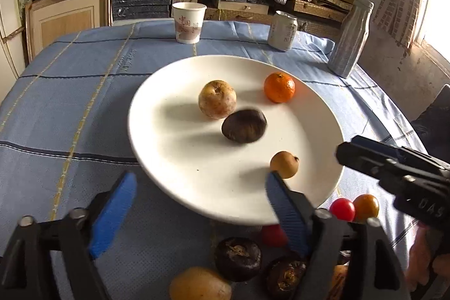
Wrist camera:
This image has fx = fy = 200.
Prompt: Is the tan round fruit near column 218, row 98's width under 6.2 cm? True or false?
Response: True

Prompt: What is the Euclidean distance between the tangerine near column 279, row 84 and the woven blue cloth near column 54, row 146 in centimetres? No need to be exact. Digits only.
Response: 31

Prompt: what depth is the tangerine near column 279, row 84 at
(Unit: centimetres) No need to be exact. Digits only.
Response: 25

